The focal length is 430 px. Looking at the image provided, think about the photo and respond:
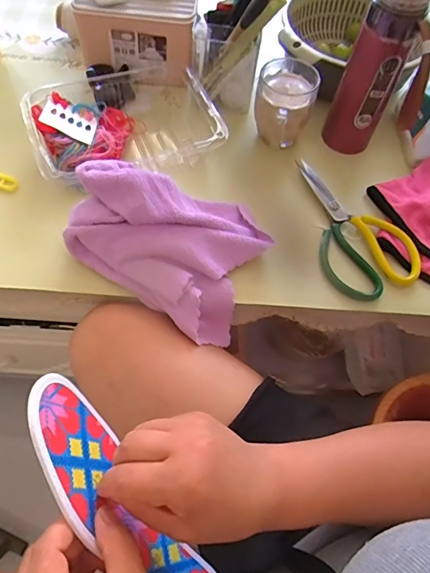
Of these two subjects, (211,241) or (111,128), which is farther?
(111,128)

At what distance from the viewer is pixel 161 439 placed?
0.929 ft

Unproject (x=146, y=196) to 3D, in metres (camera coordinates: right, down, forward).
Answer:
(-0.072, -0.094, 0.446)

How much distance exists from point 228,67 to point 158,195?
0.23 metres

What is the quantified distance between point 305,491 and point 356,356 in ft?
1.62

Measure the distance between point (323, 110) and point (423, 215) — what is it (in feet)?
0.69

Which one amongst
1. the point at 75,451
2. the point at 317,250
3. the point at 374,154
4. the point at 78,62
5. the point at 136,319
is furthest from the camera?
the point at 78,62

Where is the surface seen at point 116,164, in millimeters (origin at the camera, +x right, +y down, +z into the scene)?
(-111, -138, 482)

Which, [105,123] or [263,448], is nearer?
[263,448]

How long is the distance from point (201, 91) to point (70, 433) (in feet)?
1.50

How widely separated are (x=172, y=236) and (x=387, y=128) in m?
0.36

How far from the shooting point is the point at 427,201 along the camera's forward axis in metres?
0.53

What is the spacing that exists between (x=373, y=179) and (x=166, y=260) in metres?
0.33

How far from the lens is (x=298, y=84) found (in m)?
0.57

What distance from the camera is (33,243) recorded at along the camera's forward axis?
51.2 cm

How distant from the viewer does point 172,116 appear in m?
0.62

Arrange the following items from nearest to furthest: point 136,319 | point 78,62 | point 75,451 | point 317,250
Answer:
1. point 75,451
2. point 136,319
3. point 317,250
4. point 78,62

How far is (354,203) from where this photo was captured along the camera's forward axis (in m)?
0.57

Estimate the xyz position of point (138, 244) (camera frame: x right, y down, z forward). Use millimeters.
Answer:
(-81, -44, 453)

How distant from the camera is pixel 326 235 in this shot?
51.9 centimetres

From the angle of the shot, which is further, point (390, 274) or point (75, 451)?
point (390, 274)

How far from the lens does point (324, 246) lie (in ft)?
1.68

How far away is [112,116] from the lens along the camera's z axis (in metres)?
0.56
